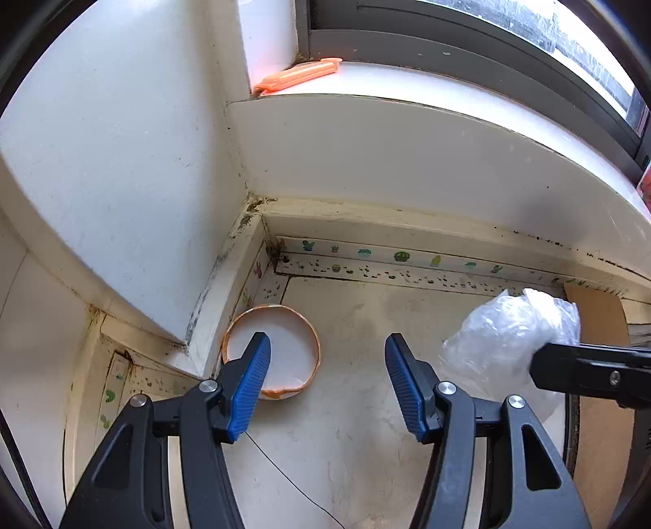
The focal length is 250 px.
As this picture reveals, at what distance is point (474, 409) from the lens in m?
0.060

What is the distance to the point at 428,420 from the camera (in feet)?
0.204

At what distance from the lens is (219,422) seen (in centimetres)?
6.0

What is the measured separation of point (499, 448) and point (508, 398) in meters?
0.019

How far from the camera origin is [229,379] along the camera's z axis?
0.260ft

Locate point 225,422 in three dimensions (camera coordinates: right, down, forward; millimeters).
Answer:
(-29, 43, 61)

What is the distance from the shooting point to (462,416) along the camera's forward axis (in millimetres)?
58

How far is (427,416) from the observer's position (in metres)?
0.064

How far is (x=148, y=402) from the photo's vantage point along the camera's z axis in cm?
6.1

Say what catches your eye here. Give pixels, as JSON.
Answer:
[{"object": "cup", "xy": [276, 353]}]

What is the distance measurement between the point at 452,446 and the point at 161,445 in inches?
3.43

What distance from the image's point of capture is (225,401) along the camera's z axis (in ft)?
0.223

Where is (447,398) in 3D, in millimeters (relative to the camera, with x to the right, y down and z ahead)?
(40, 40, 67)
